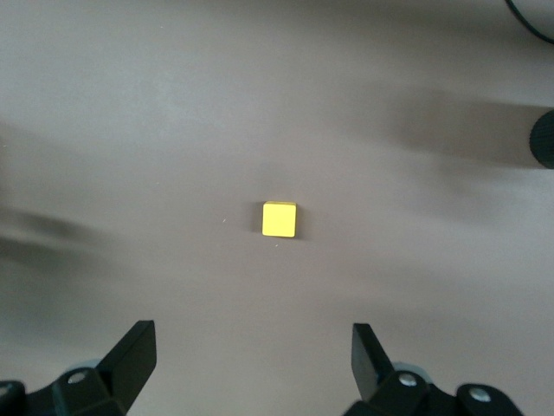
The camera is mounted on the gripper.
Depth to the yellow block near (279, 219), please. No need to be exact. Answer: 52 cm
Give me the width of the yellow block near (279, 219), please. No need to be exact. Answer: 5 cm
